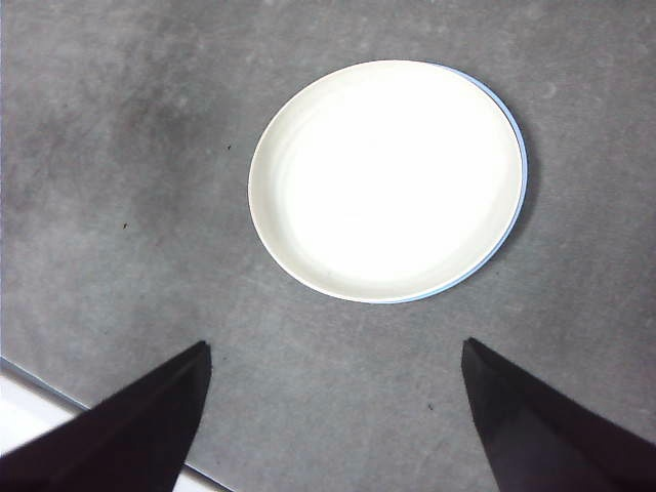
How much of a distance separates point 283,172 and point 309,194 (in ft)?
0.10

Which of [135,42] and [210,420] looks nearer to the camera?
[210,420]

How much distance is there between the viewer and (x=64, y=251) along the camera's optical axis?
1.455ft

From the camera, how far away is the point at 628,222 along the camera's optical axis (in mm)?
320

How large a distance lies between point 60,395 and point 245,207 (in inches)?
8.82

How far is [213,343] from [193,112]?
0.23 m

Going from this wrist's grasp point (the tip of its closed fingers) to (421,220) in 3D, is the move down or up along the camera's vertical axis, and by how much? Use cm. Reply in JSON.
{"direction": "up", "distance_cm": 4.8}

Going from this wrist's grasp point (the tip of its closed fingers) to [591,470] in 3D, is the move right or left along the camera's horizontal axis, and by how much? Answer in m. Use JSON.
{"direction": "right", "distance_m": 0.038}

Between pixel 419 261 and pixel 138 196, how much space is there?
0.27m

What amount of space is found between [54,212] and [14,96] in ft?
0.60

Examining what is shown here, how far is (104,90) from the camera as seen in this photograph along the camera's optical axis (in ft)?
1.63

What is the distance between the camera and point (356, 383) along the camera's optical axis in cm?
33.4

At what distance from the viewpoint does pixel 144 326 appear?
1.295 ft

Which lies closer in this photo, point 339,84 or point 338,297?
point 338,297

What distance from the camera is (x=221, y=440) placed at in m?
0.35

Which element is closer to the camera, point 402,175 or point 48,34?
point 402,175

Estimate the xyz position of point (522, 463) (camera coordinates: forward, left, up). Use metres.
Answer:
(0.092, -0.037, -0.043)

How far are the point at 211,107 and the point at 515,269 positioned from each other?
0.31 meters

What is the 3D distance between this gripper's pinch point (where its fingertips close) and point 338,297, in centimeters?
21.7

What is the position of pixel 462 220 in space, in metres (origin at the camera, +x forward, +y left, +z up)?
(0.348, -0.095, 0.018)

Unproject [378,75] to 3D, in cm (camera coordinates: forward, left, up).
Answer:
(39.0, -3.6, 14.3)

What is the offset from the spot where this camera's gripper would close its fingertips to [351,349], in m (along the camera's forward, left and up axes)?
(0.220, -0.010, -0.048)

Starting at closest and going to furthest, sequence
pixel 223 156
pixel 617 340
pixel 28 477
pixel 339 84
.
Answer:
pixel 28 477 → pixel 617 340 → pixel 339 84 → pixel 223 156

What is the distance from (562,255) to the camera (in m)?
0.33

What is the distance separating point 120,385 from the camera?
1.256 ft

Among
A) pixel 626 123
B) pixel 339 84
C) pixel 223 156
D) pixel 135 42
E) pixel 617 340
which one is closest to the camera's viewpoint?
pixel 617 340

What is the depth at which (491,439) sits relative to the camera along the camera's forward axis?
0.10 metres
